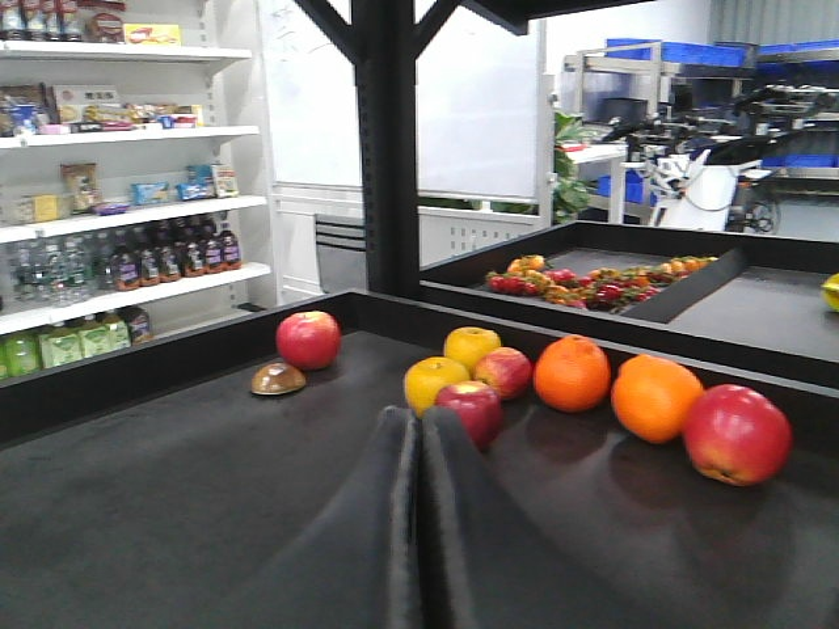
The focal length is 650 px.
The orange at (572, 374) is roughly 9 cm across.
